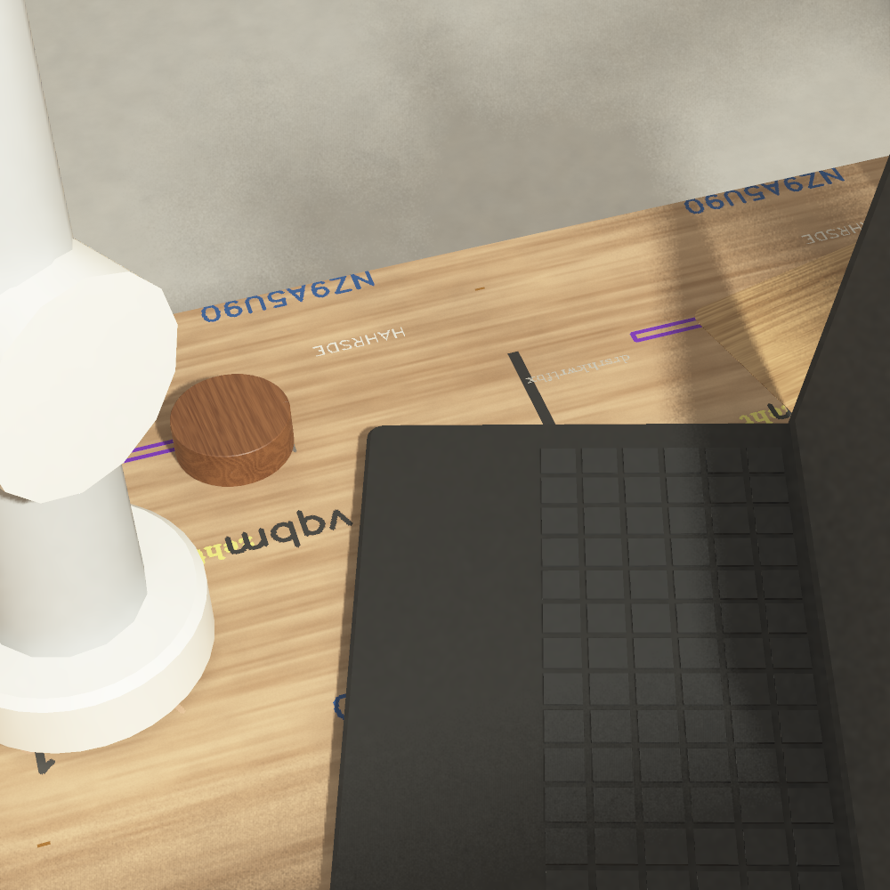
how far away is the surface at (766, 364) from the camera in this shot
approx. 937 millimetres
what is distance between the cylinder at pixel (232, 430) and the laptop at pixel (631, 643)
approx. 218 millimetres
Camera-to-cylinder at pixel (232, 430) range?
approx. 888 millimetres
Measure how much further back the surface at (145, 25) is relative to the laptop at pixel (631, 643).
approx. 1853 millimetres
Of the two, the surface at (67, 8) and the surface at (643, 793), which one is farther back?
the surface at (67, 8)
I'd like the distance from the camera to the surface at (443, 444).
approx. 888 millimetres
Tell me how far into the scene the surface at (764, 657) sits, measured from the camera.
approx. 790 millimetres
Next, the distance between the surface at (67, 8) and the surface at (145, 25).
approx. 128 millimetres
